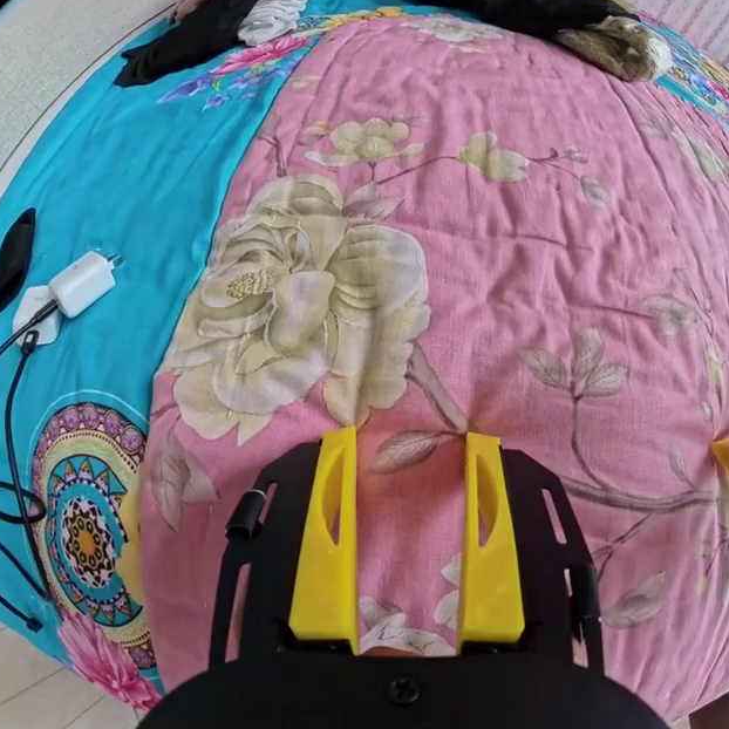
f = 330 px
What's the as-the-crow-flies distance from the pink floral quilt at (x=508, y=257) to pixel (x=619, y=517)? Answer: 17.1 cm
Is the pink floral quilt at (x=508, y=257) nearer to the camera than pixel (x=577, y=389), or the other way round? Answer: pixel (x=577, y=389)
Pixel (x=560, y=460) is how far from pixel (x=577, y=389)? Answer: 4.3 cm
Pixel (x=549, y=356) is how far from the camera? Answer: 16.8 cm
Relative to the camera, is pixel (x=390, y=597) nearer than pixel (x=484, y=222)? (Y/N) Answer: Y
